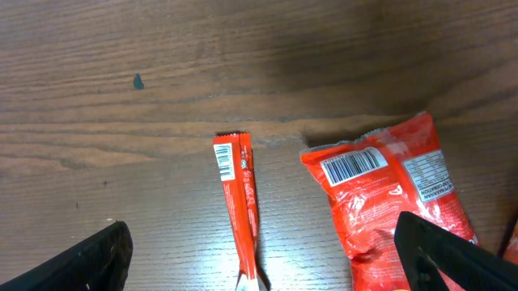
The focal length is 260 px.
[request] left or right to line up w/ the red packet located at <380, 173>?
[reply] Hmm, right.
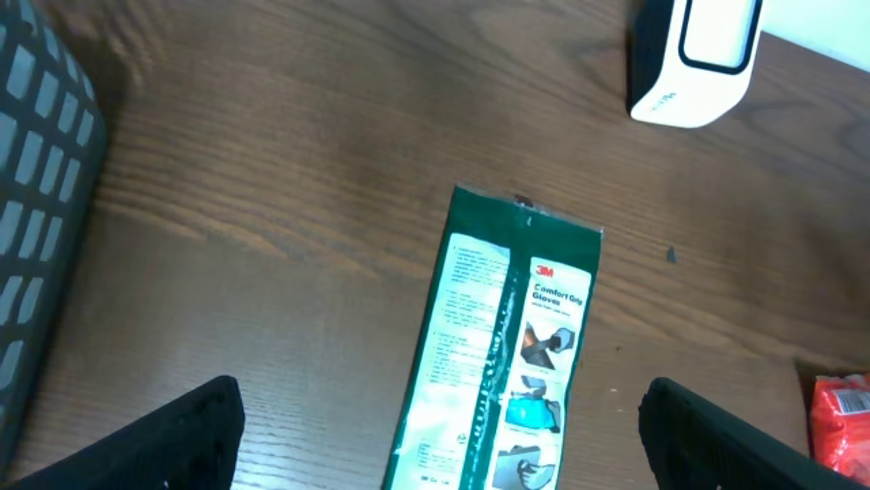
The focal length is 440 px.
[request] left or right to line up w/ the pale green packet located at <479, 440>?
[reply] Hmm, right.
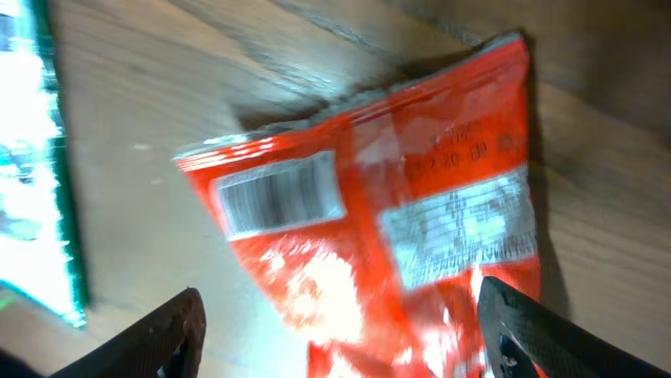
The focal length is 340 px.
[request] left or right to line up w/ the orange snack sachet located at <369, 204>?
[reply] Hmm, right.
